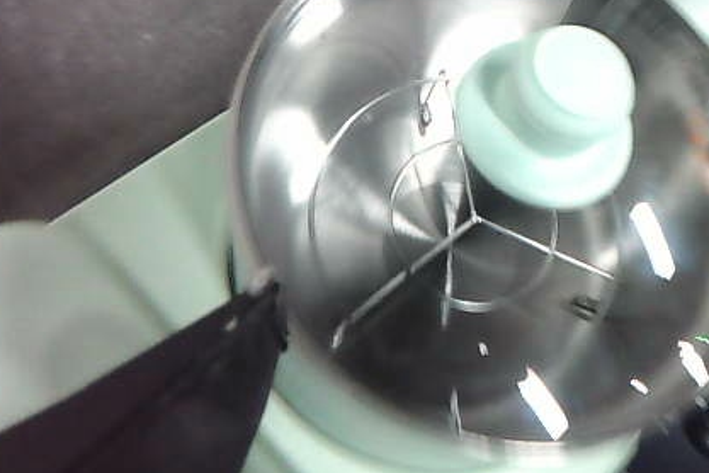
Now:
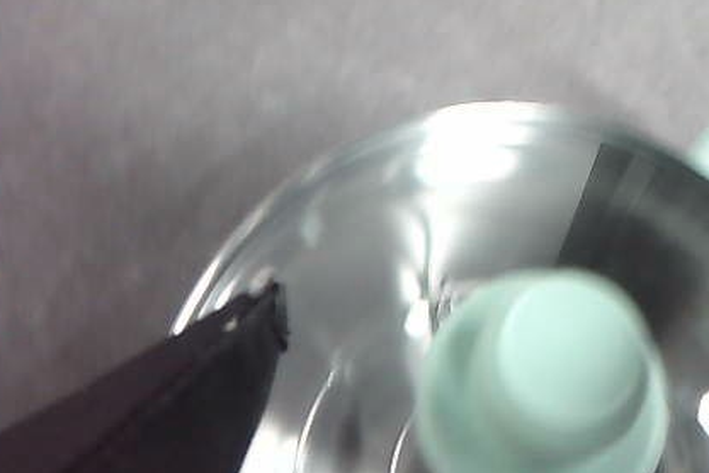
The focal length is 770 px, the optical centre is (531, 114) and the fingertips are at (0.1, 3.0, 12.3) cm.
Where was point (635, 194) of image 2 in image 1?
[615, 19]
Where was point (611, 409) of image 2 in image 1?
[606, 114]
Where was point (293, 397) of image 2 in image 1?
[328, 115]
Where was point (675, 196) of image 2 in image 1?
[649, 26]
